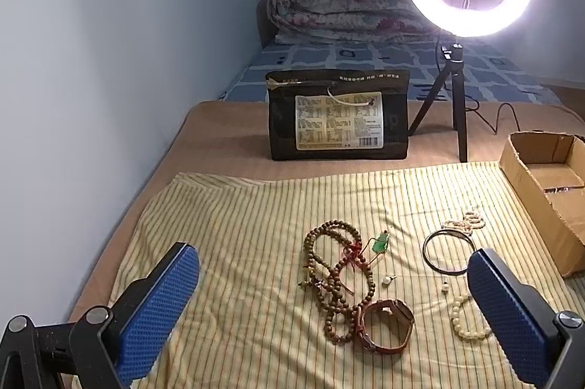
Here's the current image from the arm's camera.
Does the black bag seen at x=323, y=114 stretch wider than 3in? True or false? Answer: true
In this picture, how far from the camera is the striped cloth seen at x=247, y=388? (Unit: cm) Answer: Depth: 24.0cm.
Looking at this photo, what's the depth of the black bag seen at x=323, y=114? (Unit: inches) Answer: It's about 21.2in away.
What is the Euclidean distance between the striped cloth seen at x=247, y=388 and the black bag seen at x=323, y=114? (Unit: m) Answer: roughly 0.420m
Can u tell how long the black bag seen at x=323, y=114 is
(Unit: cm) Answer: My estimate is 23.2cm.
